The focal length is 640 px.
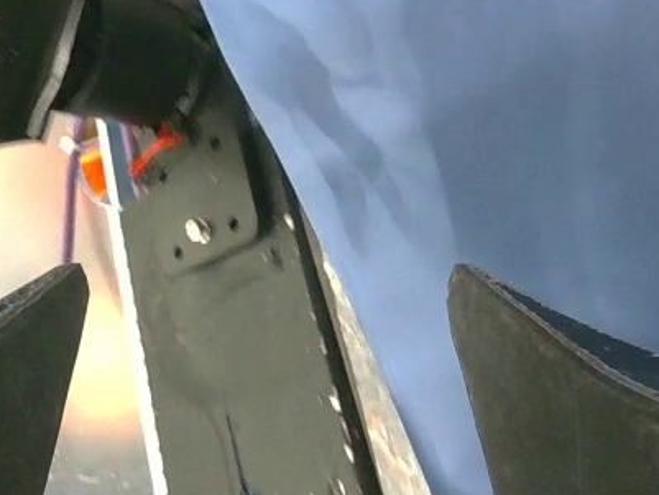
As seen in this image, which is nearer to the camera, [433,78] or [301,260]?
[433,78]

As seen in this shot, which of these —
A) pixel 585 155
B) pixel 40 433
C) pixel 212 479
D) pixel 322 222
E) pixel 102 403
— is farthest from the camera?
pixel 102 403

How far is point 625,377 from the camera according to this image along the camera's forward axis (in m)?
0.088

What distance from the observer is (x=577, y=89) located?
0.550ft

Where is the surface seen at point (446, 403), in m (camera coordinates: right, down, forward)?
(0.033, 0.045, 0.193)

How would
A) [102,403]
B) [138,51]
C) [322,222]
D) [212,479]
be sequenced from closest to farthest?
[322,222], [138,51], [212,479], [102,403]

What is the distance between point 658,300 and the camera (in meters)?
0.168

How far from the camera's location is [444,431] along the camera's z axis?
0.192 meters

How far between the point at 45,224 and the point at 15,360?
1.065ft

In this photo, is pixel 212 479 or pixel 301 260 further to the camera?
pixel 212 479

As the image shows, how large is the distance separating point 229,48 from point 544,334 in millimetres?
137

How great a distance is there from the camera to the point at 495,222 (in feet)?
0.593

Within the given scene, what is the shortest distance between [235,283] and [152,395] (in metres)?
0.084

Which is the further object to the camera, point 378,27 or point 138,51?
point 138,51

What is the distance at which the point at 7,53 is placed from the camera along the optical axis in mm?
207

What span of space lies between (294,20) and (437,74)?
0.046 meters

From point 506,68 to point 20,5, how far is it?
0.521 ft

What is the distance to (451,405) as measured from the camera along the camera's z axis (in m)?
0.192

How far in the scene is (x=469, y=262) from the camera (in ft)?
0.606

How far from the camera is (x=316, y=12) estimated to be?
185mm

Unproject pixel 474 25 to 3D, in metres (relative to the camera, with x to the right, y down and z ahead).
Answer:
(0.039, -0.060, 0.173)

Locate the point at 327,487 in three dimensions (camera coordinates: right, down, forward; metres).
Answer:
(-0.001, 0.093, 0.260)
